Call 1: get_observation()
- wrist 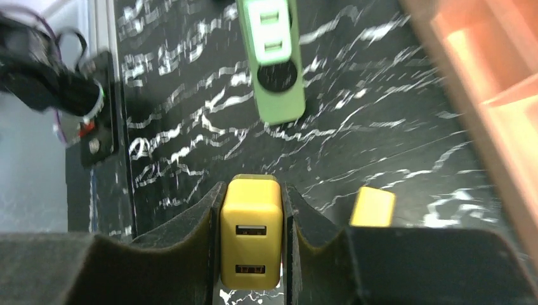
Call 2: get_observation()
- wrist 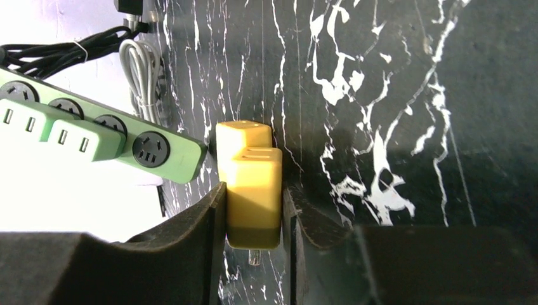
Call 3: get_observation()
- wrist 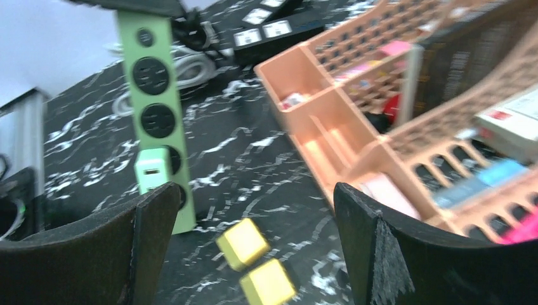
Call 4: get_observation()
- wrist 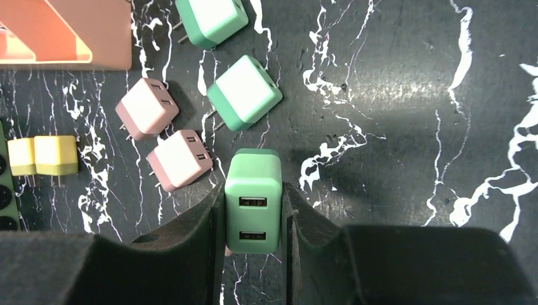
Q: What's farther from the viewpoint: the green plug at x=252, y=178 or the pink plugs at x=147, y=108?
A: The pink plugs, I'd say.
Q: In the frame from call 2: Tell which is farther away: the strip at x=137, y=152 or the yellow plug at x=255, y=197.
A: My answer is the strip.
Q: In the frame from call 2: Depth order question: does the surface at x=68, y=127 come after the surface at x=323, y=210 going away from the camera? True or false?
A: True.
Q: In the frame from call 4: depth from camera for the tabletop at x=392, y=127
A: About 7.6 inches from the camera.
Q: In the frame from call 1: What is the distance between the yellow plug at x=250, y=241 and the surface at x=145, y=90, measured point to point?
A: They're about 14.3 inches apart.
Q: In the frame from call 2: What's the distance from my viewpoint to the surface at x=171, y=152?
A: Its depth is about 10.7 inches.
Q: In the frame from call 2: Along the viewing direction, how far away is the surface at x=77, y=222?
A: The camera is 25.8 inches from the surface at x=77, y=222.
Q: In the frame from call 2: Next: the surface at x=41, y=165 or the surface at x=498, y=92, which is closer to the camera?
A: The surface at x=498, y=92 is the nearer one.
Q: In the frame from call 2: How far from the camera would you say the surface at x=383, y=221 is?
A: Close to 4.5 inches.
